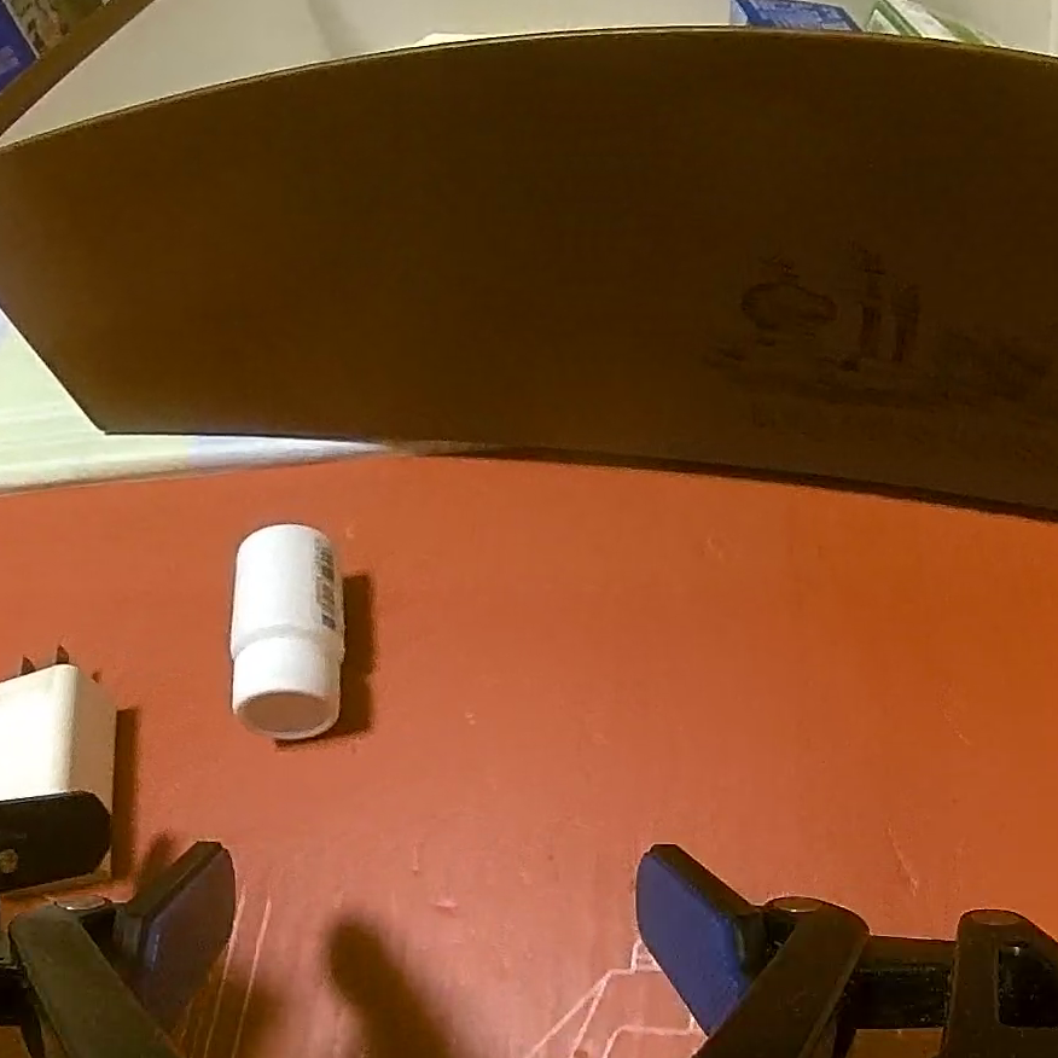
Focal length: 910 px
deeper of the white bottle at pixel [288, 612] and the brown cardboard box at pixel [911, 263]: The white bottle
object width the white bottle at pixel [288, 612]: 0.026 meters
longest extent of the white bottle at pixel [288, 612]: 0.052 meters
